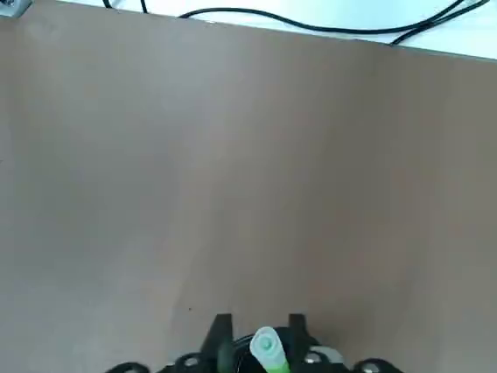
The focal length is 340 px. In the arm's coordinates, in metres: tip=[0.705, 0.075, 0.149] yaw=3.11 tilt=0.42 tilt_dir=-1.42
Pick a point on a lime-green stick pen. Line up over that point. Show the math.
Lime-green stick pen: at (270, 354)
Where the gripper would land: (262, 330)
Error right in the picture ≈ 0.004 m
Error up in the picture ≈ -0.011 m
Picture right, in the arm's axes = (cos(yaw), sin(yaw)) = (cos(3.11), sin(3.11)) = (-1.000, 0.032)
Picture up, in the arm's axes = (-sin(yaw), cos(yaw)) = (-0.032, -1.000)
Move = error right * picture right + error up * picture up = 0.004 * (-1.000, 0.032) + (-0.011) * (-0.032, -1.000) = (-0.004, 0.011) m
Target = tip + move = (0.705, 0.075) + (-0.004, 0.011) = (0.701, 0.086) m
Length of the move = sqrt((-0.004)^2 + 0.011^2) = 0.012 m
Already lined up (within 0.02 m)? 0.012 < 0.02, so yes
